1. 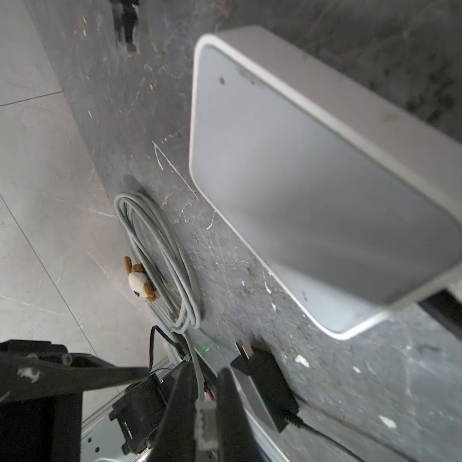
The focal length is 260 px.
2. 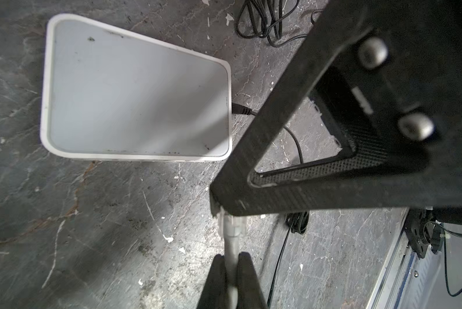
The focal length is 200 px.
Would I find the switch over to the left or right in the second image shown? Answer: left
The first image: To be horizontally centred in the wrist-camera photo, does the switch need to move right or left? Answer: left
